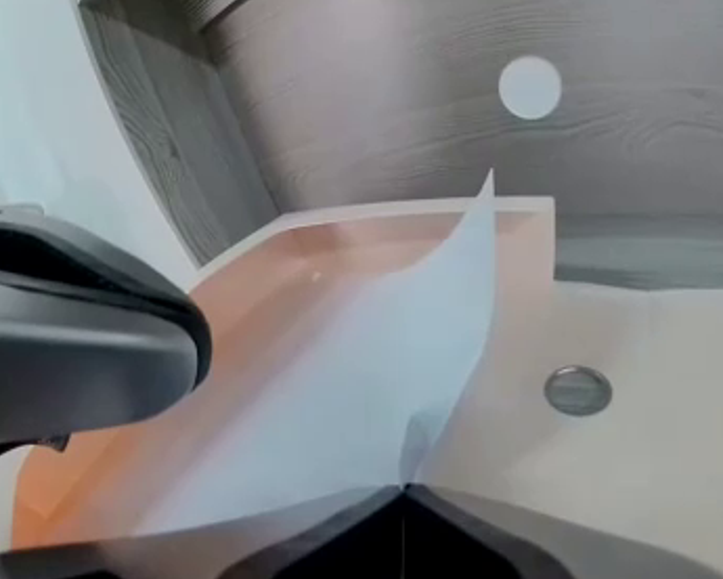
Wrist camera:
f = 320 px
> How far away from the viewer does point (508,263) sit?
177 millimetres
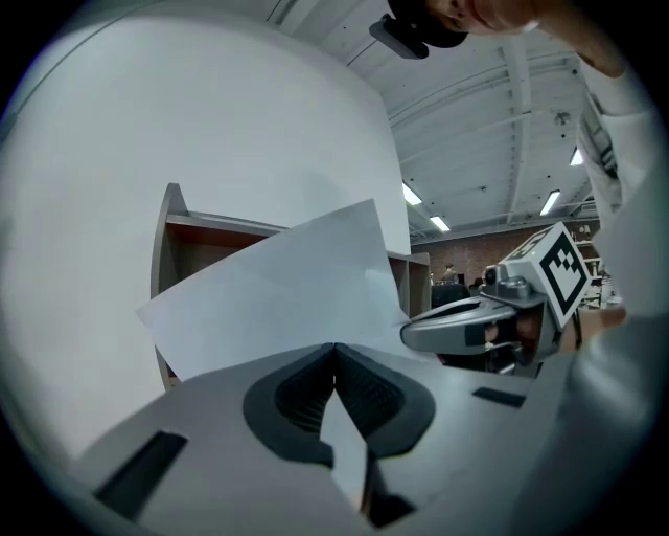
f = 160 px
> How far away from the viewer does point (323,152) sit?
495 millimetres
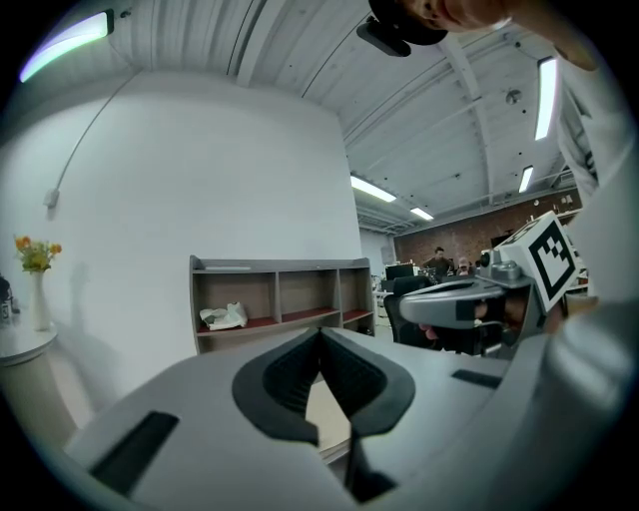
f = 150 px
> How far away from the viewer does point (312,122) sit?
1032 millimetres
